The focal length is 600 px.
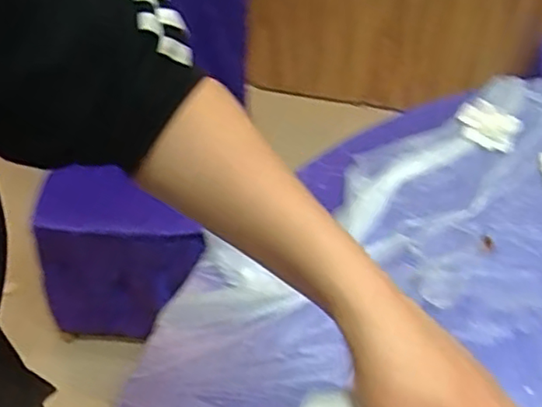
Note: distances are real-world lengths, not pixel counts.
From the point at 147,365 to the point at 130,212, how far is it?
2.010ft

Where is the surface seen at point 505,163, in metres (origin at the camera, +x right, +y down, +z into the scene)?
(0.314, -0.053, 0.783)

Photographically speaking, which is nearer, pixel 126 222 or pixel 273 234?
pixel 273 234

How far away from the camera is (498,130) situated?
819mm

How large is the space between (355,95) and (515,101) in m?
1.537

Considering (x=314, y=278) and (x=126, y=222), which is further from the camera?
(x=126, y=222)

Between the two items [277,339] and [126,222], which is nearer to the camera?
[277,339]

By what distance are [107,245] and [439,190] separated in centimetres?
75.0

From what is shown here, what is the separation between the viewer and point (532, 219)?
0.710 m

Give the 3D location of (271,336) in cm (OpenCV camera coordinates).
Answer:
(0.1, 13.8, 62.5)

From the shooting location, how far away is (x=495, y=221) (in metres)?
0.713

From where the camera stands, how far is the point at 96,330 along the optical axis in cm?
152.4

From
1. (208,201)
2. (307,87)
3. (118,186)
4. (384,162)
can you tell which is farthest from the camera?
(307,87)

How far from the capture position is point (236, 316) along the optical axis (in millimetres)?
643

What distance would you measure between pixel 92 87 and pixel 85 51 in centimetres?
2.1

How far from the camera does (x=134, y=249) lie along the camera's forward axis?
4.057 ft

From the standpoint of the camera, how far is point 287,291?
649 mm

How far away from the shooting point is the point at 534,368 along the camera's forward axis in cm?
58.5

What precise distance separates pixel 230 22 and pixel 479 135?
2.603ft

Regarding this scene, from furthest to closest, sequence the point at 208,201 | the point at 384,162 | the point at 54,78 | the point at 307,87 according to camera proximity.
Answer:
the point at 307,87 > the point at 384,162 > the point at 208,201 > the point at 54,78

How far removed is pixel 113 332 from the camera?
151.5cm

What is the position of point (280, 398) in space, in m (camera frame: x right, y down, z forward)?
(0.009, 0.188, 0.583)

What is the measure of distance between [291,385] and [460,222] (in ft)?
0.950
